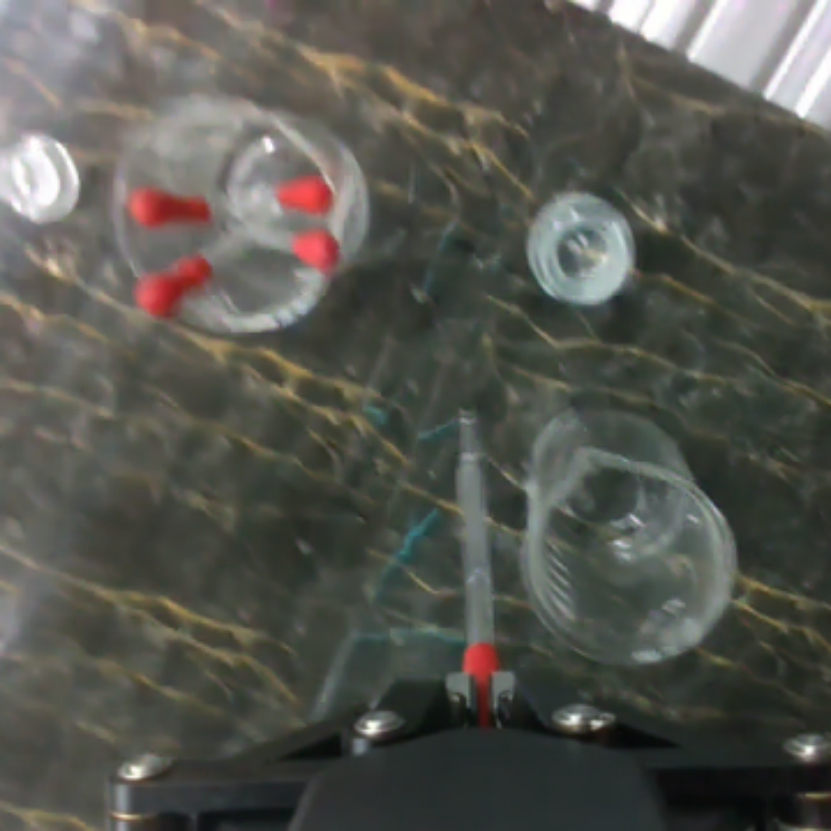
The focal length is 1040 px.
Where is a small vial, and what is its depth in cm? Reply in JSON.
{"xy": [580, 243], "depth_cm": 45.4}
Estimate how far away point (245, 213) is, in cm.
48.9
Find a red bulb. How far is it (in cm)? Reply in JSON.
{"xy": [303, 195], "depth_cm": 40.9}
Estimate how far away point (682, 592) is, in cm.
52.5
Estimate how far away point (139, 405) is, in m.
0.529
